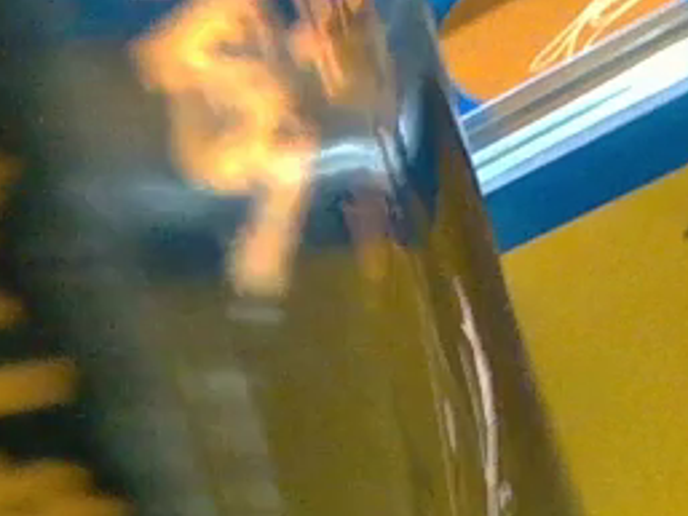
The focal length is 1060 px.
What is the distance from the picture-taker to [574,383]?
516 millimetres

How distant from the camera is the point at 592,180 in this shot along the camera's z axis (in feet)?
2.314

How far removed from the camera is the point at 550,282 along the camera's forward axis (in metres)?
0.546

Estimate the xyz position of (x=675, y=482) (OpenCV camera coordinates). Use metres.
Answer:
(0.150, 0.101, 0.467)

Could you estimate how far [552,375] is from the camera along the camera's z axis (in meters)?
0.525

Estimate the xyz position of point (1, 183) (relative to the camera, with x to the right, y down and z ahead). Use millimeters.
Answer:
(-16, -4, 52)

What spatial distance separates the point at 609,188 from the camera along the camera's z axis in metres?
0.693

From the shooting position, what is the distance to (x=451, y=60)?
685mm

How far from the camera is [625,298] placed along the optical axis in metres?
0.518

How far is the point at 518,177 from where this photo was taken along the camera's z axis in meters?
0.738

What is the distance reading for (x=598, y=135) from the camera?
0.710 m

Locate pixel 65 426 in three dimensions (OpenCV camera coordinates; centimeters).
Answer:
(-1.4, 0.9, 5.5)
